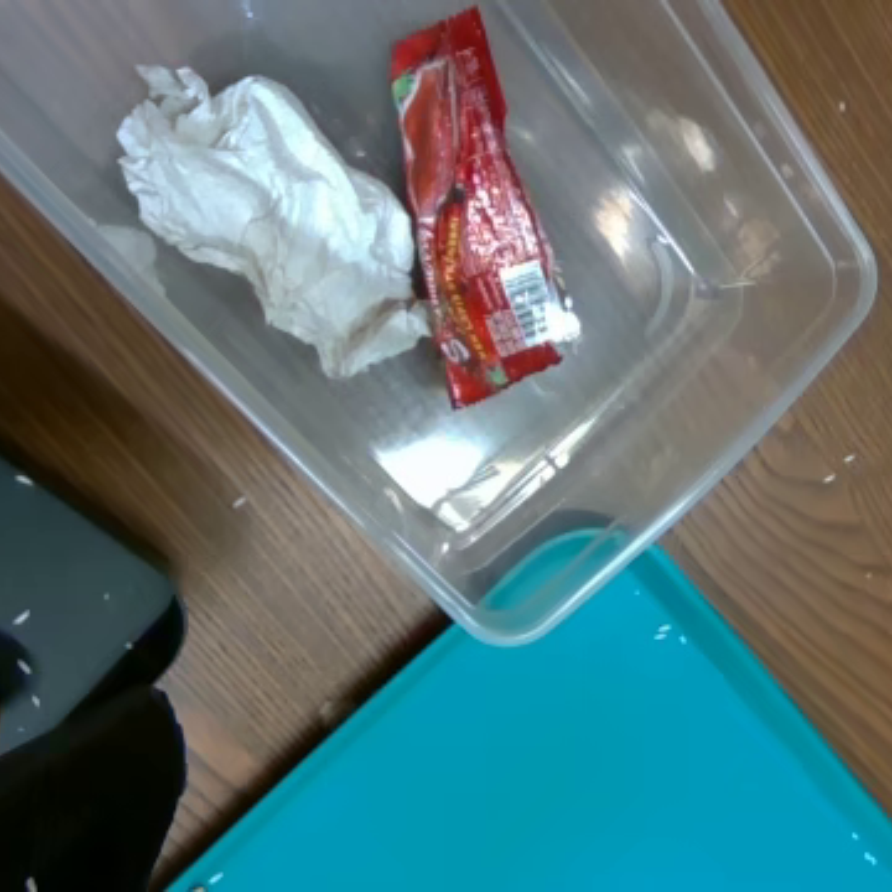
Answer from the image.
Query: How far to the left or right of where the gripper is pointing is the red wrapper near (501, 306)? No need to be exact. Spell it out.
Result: left by one inch
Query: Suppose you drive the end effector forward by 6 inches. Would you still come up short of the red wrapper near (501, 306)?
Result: yes
